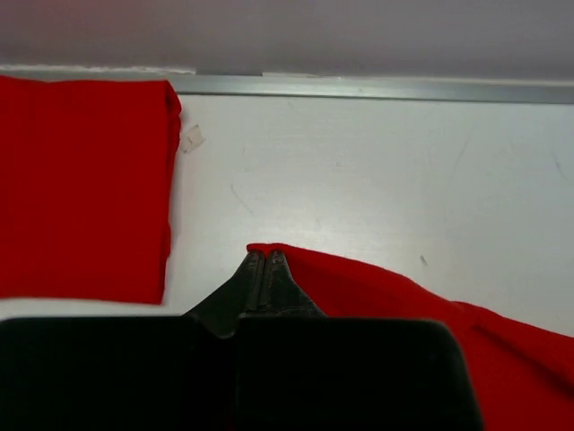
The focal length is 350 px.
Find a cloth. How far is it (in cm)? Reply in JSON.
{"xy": [88, 147], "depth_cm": 33.0}
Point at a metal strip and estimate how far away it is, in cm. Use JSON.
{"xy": [401, 89], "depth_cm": 37.3}
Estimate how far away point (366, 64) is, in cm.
36.2
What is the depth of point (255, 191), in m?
0.36
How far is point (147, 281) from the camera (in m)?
0.32
